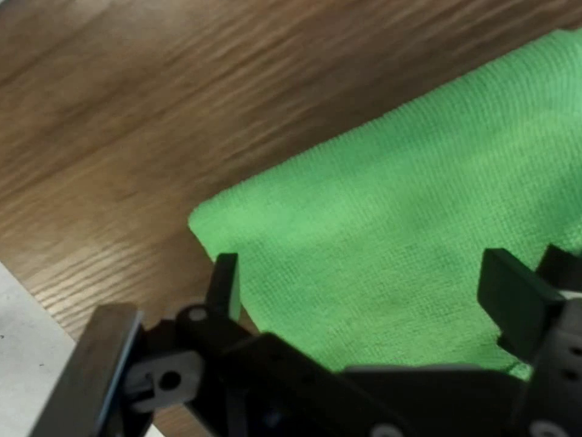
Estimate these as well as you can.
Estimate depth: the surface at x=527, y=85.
approx. 6.4 inches
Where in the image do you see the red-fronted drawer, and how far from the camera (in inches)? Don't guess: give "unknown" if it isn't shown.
unknown
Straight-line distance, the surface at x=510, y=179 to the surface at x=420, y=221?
approx. 1.5 inches
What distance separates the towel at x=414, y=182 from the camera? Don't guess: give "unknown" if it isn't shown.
approx. 7.1 inches
